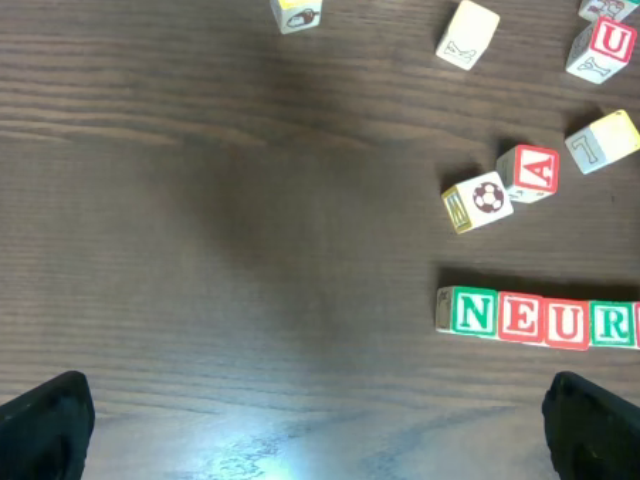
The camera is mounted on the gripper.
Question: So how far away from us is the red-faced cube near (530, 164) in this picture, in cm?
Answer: 30.6

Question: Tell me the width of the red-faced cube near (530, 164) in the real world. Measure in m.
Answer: 0.037

